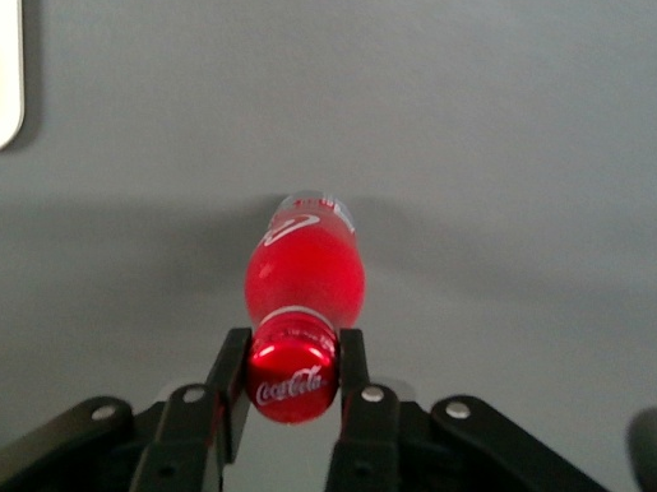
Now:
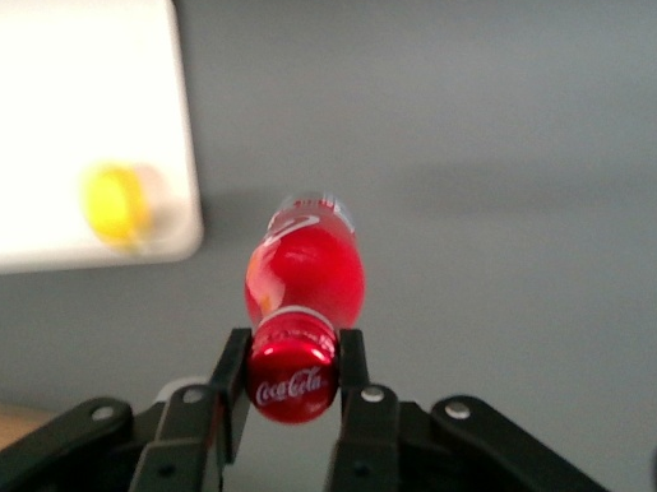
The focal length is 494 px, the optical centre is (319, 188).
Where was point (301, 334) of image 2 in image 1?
moved
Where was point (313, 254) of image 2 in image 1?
moved
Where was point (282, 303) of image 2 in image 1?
moved
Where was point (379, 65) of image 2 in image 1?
out of view
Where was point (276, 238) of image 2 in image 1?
moved
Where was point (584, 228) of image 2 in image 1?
[523, 181]
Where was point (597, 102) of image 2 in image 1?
[556, 8]
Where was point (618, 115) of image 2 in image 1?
[582, 30]
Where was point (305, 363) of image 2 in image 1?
moved
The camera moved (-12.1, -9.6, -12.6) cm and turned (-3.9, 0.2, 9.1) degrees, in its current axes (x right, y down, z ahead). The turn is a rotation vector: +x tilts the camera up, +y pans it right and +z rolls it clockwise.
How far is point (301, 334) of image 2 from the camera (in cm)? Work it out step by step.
Match in image 1: it moved, so can't triangulate
Estimated depth ≈ 13.3 cm
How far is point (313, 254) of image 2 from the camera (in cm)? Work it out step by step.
Match in image 1: it moved, so can't triangulate
Estimated depth ≈ 18.3 cm
